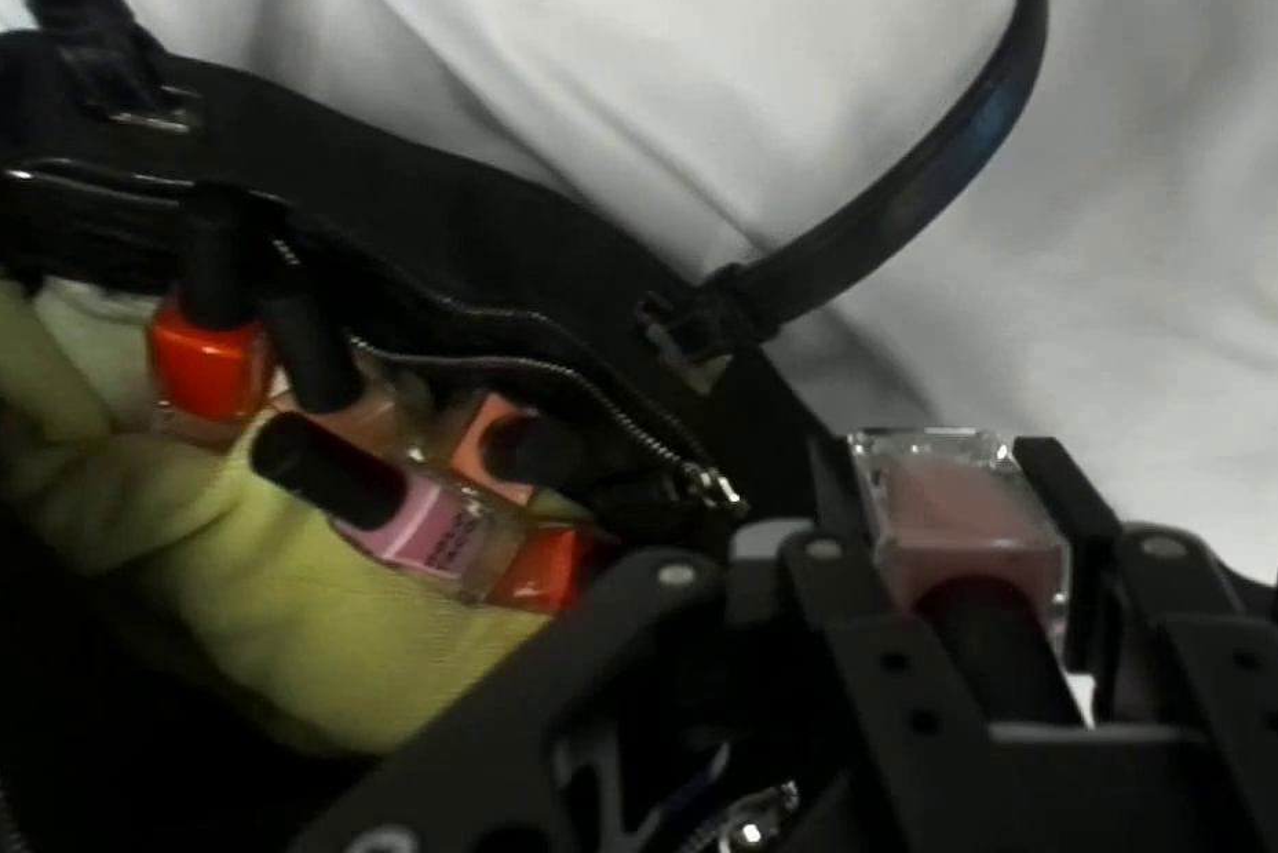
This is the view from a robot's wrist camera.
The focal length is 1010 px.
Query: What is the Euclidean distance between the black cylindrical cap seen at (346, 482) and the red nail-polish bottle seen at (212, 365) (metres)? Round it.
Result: 0.05 m
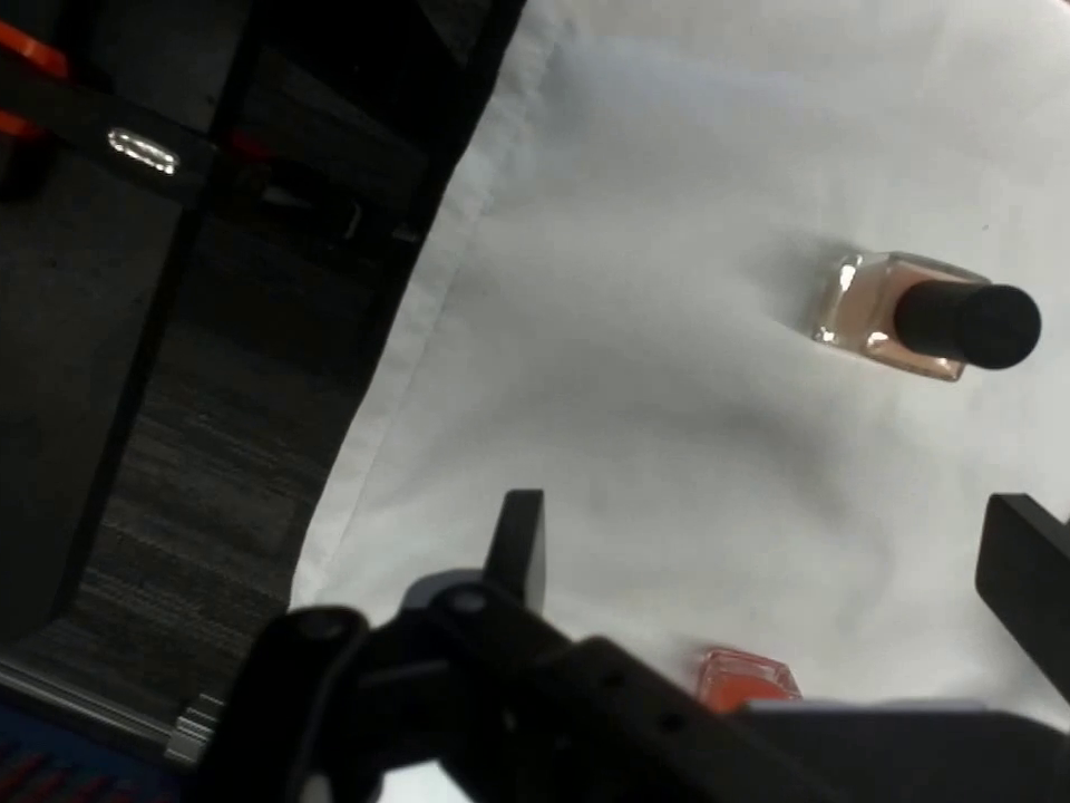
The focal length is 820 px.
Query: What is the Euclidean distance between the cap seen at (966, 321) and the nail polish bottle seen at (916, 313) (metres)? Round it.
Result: 0.02 m
